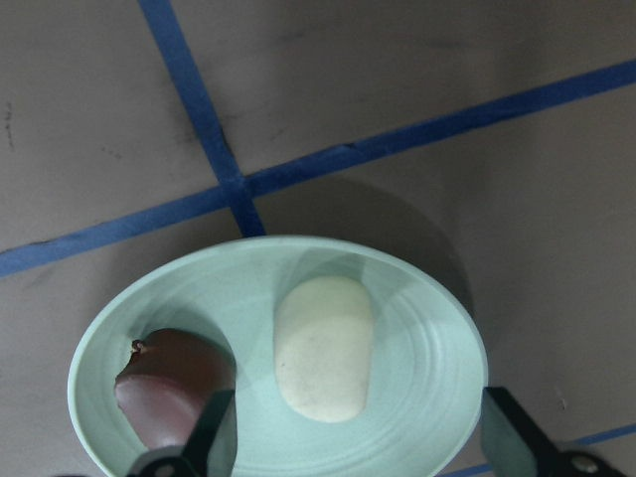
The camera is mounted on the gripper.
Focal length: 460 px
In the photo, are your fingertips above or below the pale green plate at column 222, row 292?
below

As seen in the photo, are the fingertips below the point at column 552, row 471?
no

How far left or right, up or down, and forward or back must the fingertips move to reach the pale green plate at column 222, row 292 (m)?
0.057 m to the left, then 0.028 m up, then 0.053 m forward

